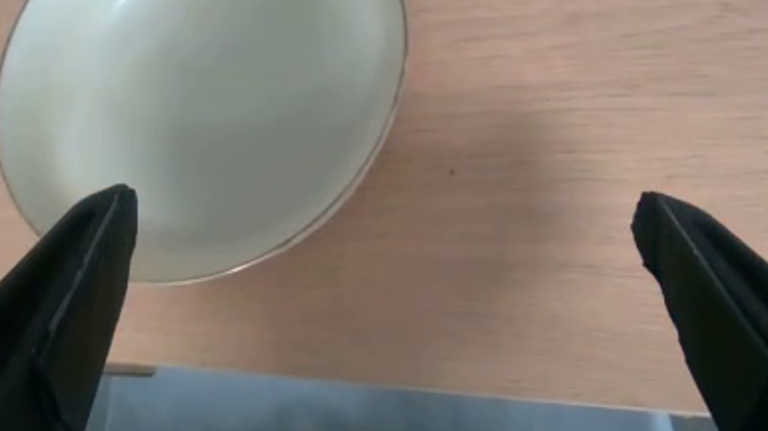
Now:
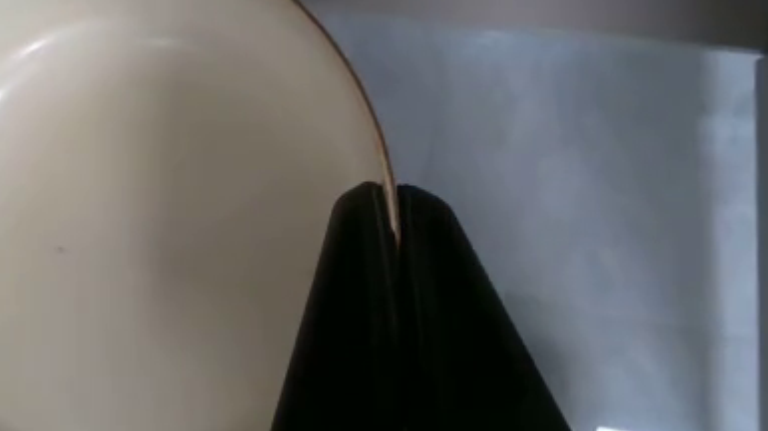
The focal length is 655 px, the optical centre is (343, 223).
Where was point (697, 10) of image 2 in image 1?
hidden
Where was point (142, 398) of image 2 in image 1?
out of view
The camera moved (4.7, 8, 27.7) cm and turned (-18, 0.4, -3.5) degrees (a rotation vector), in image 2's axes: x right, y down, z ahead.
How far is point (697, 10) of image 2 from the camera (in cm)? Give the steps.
Same point in image 1: hidden, so can't triangulate
Estimated depth: about 48.3 cm
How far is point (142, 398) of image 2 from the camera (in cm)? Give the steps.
Same point in image 1: out of view, so can't triangulate
Estimated depth: about 17.3 cm
